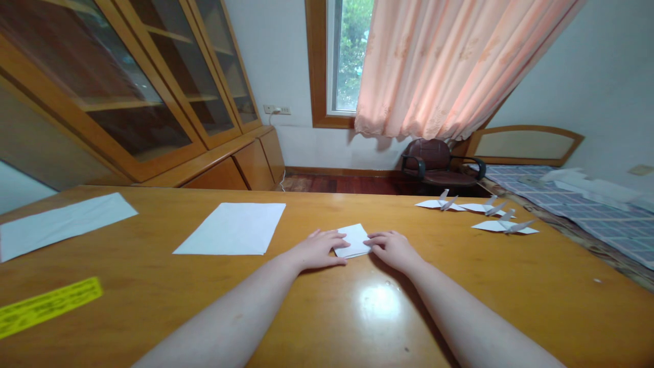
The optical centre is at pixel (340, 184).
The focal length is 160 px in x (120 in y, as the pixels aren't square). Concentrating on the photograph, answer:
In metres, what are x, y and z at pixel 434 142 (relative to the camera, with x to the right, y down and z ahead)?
(1.008, -0.592, 1.707)

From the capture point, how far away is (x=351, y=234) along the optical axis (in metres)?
0.451

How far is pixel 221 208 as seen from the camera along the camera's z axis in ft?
1.717

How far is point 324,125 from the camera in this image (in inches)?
64.90

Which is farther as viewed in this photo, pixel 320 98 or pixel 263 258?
pixel 320 98

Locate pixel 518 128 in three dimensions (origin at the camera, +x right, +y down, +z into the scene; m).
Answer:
(1.892, -0.781, 1.686)

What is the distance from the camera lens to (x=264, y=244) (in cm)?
41.3

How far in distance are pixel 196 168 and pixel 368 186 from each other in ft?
5.169

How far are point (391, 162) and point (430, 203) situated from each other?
1569 millimetres

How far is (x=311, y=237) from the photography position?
1.313 ft

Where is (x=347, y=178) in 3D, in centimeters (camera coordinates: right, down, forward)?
(9.0, -8.7, 199.8)

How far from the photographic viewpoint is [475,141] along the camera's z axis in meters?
1.632

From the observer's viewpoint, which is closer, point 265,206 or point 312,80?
point 265,206

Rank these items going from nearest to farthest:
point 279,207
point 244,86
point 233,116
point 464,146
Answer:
point 279,207
point 233,116
point 244,86
point 464,146

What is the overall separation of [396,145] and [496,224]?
1.537 m

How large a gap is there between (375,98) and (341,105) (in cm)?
569.6

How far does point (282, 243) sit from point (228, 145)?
1.006 meters

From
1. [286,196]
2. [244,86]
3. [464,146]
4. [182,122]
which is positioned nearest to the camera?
[286,196]

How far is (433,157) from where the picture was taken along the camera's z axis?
1688 millimetres

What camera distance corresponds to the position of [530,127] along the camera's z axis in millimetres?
1713

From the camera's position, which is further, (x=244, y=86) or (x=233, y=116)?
(x=244, y=86)

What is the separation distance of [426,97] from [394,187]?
122.4 cm

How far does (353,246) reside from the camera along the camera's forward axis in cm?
41.5
